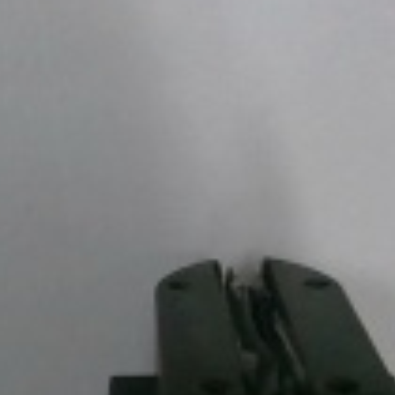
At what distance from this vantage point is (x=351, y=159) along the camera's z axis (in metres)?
0.110

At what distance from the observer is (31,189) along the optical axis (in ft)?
0.367

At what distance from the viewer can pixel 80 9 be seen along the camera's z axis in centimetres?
11.3

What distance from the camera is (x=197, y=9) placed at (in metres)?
0.112

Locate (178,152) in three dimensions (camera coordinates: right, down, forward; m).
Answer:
(-0.003, -0.006, 0.111)

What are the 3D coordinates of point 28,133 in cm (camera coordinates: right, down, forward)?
(-2.3, -0.8, 11.2)

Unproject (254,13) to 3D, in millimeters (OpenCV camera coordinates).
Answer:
(7, -24, 112)

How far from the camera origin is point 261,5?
112 millimetres

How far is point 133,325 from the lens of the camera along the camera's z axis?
111mm

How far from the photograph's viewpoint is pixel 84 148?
11.2 centimetres

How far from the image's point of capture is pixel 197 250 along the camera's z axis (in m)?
0.111

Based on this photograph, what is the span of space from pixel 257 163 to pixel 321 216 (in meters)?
0.011

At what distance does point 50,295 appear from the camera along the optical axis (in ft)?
0.365
